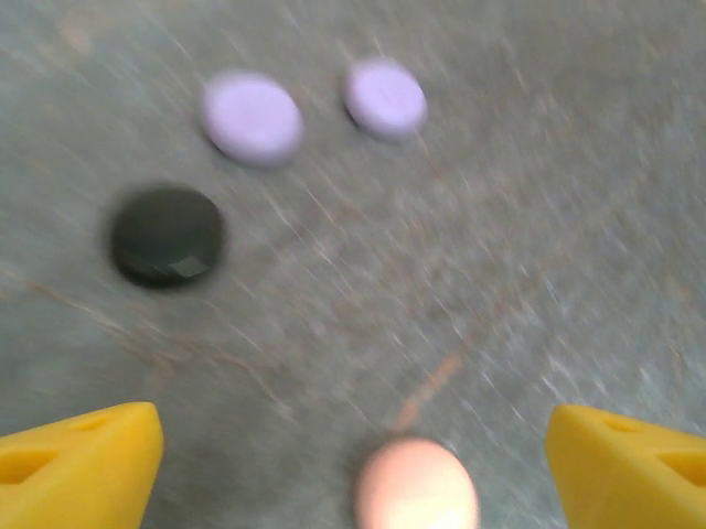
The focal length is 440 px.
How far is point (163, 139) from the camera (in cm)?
21.8
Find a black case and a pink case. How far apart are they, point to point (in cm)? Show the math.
Black case: at (167, 234), depth ≈ 17.8 cm
Pink case: at (418, 485), depth ≈ 16.7 cm
Difference in the image plane ≈ 14.2 cm
Depth difference = 17.8 − 16.7 = 1.1 cm
Distance = √(difference in the image plane² + depth difference²) = √(14.2² + 1.1²) = 14.2 cm
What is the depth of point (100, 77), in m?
0.222
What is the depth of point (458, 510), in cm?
16.8
